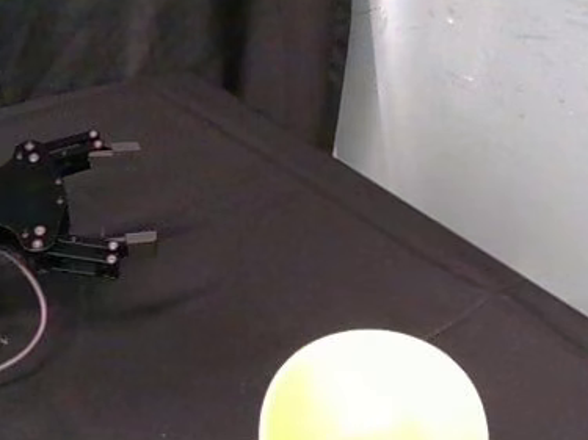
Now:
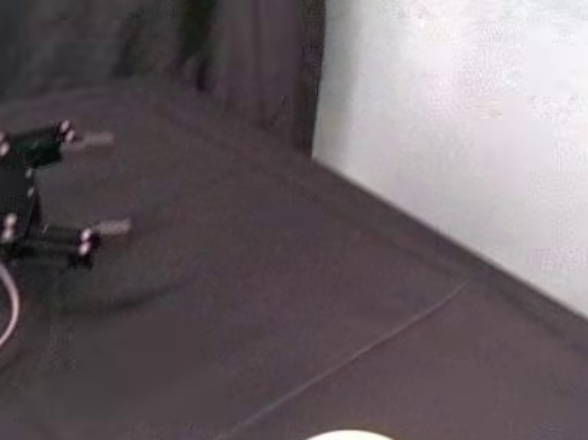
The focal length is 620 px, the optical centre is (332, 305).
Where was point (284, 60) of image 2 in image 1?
[310, 57]
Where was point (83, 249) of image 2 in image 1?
[111, 259]
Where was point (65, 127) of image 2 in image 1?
[93, 135]
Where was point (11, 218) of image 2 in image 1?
[41, 229]
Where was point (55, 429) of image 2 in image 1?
[82, 435]
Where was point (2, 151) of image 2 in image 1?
[32, 159]
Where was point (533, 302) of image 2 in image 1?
[558, 315]
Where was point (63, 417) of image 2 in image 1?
[90, 423]
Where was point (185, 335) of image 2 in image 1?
[210, 342]
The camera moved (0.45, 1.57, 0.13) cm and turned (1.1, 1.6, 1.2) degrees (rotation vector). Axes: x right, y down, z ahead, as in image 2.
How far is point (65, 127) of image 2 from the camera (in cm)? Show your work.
In image 1: (93, 135)
Lens distortion: small
With the camera's turn undone = (93, 135) rotated by (-1.1, -1.6, -1.2) degrees = (71, 151)
Shift in y = 151 − 127 = 24 px
Pixels from centre = 151 − 305 = -154 px
Depth = (focal length × move down − pixels from centre × move ahead) ÷ shift = (620 × 1.57 − (-154) × 0.13) ÷ 24 = (973.4 − (-20.02)) ÷ 24 = 993.42 ÷ 24 = 41.4 cm
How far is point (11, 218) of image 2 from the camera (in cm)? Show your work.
In image 1: (41, 229)
Lens distortion: small
With the camera's turn undone = (41, 229) rotated by (-1.1, -1.6, -1.2) degrees = (19, 246)
Shift in y = 246 − 218 = 28 px
Pixels from centre = 246 − 305 = -59 px
Depth = (focal length × move down − pixels from centre × move ahead) ÷ shift = (620 × 1.57 − (-59) × 0.13) ÷ 28 = (973.4 − (-7.67)) ÷ 28 = 981.07 ÷ 28 = 35.0 cm
